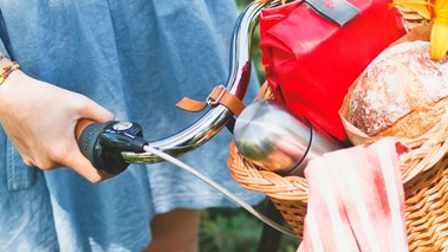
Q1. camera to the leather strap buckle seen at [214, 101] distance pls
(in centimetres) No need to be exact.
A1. 145 cm

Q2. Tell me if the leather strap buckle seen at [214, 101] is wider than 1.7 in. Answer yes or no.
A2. No

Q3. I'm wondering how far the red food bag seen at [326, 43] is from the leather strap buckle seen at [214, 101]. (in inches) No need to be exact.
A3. 6 in

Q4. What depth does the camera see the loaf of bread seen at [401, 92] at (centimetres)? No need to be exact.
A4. 137 cm

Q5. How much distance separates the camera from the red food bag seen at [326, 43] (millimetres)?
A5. 1406 mm

